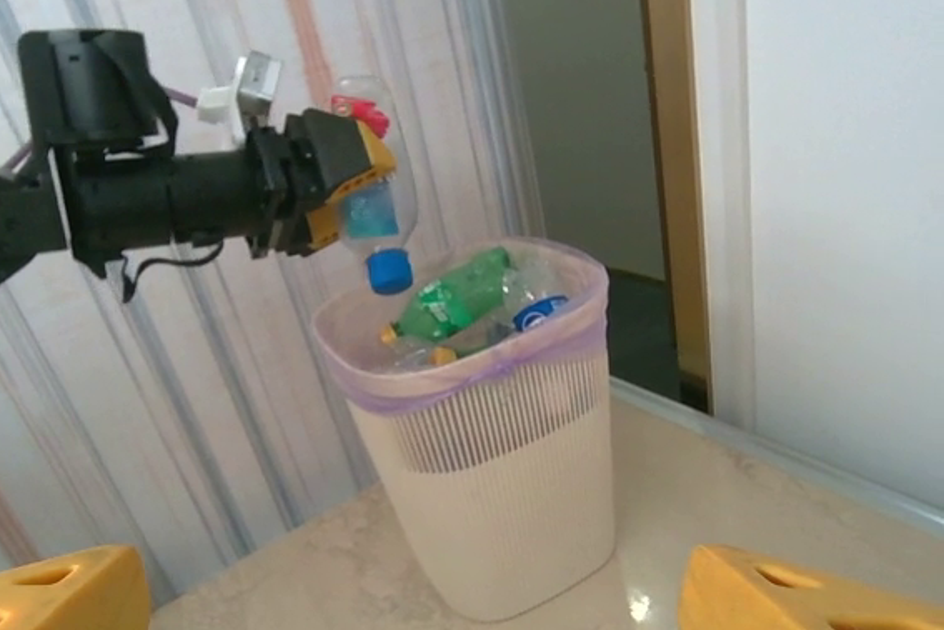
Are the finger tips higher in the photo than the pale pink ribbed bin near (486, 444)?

No.

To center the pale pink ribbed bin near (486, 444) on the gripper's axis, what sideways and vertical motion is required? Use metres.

It's 0.060 m to the right and 0.244 m down in the gripper's frame.

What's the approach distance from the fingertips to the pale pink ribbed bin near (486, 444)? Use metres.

Something like 0.372 m.

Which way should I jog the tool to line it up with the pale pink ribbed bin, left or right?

Right.

